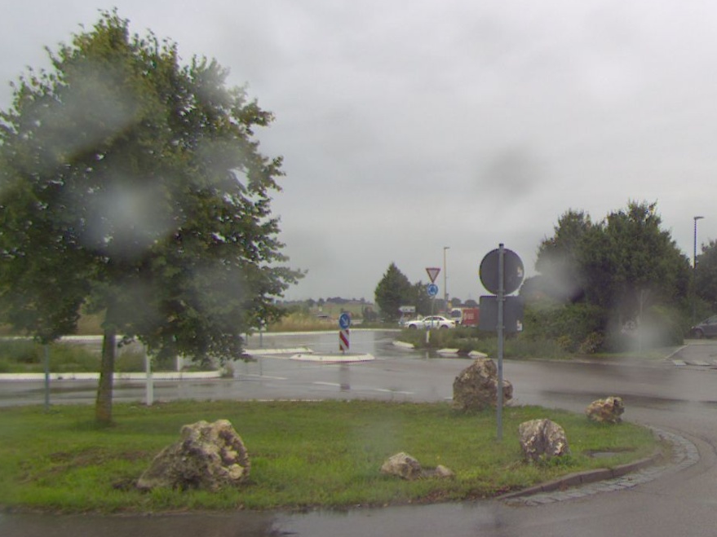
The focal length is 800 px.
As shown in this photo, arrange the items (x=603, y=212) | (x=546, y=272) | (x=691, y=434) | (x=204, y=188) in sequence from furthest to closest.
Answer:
(x=546, y=272) → (x=603, y=212) → (x=204, y=188) → (x=691, y=434)

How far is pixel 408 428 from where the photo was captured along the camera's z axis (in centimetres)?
1161

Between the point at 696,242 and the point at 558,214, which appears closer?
the point at 558,214

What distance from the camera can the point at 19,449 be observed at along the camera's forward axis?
8.54m

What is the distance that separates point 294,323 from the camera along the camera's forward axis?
53.6 meters

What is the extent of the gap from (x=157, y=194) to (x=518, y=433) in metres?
5.96

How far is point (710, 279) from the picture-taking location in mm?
55440

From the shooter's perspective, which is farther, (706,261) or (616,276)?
(706,261)

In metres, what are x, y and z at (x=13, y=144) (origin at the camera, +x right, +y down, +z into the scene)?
(-4.37, -1.52, 11.77)

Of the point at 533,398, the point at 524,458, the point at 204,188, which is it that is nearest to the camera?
the point at 524,458

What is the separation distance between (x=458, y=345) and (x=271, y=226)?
78.3 feet

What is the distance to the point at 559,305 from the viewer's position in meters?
38.0

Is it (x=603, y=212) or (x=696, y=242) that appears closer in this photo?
(x=603, y=212)

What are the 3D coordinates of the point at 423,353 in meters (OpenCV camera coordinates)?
(3.30, 4.03, 39.97)

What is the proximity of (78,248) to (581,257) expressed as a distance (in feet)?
81.0

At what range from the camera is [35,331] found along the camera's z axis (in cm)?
1319

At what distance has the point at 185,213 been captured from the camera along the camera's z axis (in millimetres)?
11747

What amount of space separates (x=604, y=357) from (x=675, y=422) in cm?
1791

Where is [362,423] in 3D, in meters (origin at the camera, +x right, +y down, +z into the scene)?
(0.08, 2.26, 12.33)

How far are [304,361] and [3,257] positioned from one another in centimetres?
1970

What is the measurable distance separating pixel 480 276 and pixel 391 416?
3.84 meters

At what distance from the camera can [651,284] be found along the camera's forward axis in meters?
32.7

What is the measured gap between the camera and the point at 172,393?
18.2 meters
